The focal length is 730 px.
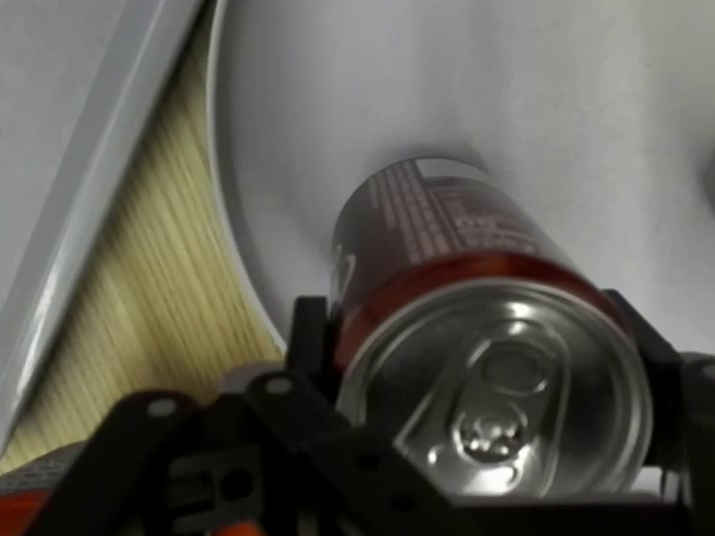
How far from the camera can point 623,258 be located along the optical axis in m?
0.24

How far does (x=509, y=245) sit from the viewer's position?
0.14 metres

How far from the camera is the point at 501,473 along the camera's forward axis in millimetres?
143

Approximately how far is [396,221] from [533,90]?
0.08 metres

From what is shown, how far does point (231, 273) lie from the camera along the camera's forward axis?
0.788 ft

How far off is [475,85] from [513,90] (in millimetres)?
11

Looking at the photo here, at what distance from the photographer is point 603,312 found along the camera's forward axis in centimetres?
13.4

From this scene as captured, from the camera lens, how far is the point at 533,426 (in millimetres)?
141

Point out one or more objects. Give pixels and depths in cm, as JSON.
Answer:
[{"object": "dark red can", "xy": [489, 329], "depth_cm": 13.7}]

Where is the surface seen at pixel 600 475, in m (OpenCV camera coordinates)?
(0.045, 0.039, 0.140)

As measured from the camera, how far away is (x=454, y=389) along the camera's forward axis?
0.14m

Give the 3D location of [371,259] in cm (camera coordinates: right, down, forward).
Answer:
(0.3, -0.2, 15.6)

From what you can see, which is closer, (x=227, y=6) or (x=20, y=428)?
(x=227, y=6)

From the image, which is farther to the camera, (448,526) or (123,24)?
(123,24)

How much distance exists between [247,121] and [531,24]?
0.09 meters

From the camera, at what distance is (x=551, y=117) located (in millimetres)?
221

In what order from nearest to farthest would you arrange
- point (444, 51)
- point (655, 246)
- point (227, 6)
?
point (227, 6) → point (444, 51) → point (655, 246)
